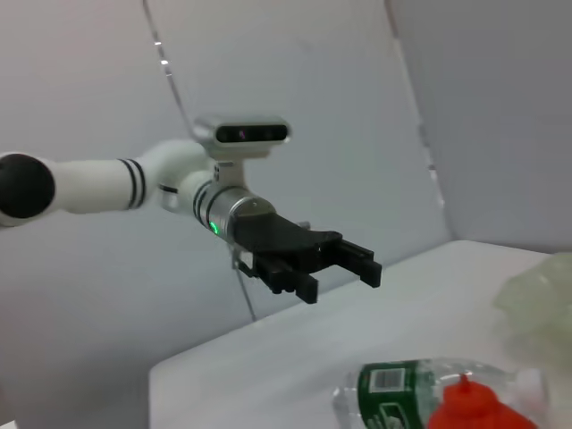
1. Depth of point x=525, y=366 from the viewer?
1) 83.4 centimetres 2) 51.9 centimetres
2
2. Determine whether point x=448, y=311 or point x=275, y=198 is closer to the camera.
1) point x=448, y=311 2) point x=275, y=198
1
3. What depth would a depth sensor at the camera report for point x=186, y=240?
1) 20.2 centimetres 2) 88.8 centimetres 3) 42.4 centimetres 4) 9.6 centimetres
2
4. Estimate the distance from the camera to point x=431, y=105.
1) 43.6 centimetres 2) 202.2 centimetres 3) 93.9 centimetres
3
